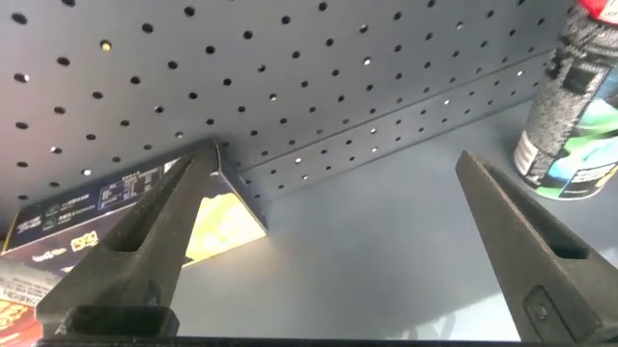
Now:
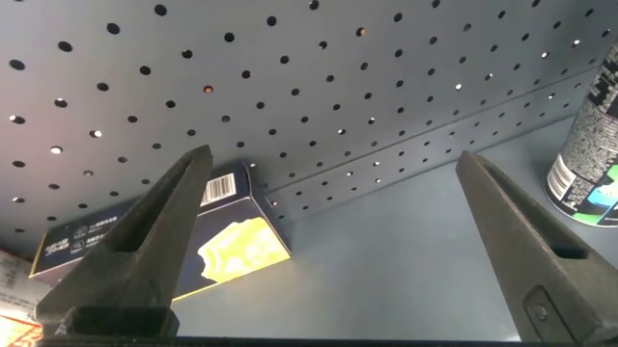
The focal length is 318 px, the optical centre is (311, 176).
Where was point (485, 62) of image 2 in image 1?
[452, 38]
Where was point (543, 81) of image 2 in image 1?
[510, 59]
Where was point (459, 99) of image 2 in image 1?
[428, 77]
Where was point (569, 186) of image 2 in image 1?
[532, 161]
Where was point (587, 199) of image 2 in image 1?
[548, 172]
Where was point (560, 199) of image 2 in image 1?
[525, 173]
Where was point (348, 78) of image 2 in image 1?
[314, 54]
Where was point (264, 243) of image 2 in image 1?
[238, 220]
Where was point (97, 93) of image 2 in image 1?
[58, 69]
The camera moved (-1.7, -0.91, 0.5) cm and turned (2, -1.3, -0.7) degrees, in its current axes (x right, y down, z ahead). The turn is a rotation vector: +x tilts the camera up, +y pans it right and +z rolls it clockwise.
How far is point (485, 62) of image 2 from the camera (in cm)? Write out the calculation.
Match in image 1: (452, 38)
Lens distortion: small
Without the rotation = (452, 38) rotated by (-2, 1.3, 0.7) degrees = (460, 51)
Disparity in x = 460 − 485 = -25 px
Pixels from centre = 460 − 311 = 149 px
Depth = (focal length × move right − pixels from centre × move ahead) / disparity = (318 × (-1.7) − 149 × 0.5) / (-25) = (-540.6 − 74.5) / (-25) = -615.1 / (-25) = 24.6 cm
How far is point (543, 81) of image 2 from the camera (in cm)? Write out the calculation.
Match in image 1: (510, 59)
Lens distortion: small
Without the rotation = (510, 59) rotated by (-2, 1.3, 0.7) degrees = (519, 72)
Disparity in x = 519 − 543 = -24 px
Pixels from centre = 519 − 311 = 208 px
Depth = (focal length × move right − pixels from centre × move ahead) / disparity = (318 × (-1.7) − 208 × 0.5) / (-24) = (-540.6 − 104) / (-24) = -644.6 / (-24) = 26.9 cm
